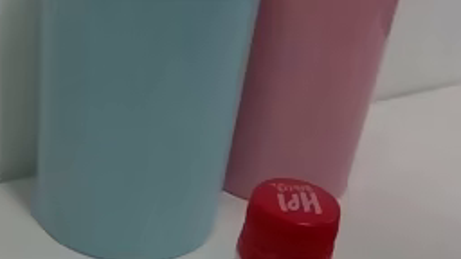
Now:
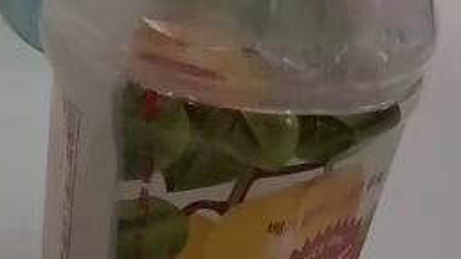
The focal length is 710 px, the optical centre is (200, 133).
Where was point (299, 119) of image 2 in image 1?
out of view
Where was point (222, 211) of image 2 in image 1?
out of view
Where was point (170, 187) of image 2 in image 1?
out of view
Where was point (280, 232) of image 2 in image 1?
out of view
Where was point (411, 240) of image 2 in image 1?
out of view
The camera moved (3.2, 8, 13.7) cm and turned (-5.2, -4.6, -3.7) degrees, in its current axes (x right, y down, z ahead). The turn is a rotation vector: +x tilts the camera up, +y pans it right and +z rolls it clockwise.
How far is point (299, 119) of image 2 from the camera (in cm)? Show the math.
Match in image 1: out of view, so can't triangulate
Depth ≈ 10.1 cm
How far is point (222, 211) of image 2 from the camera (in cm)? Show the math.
Match in image 1: out of view, so can't triangulate
Depth ≈ 10.9 cm
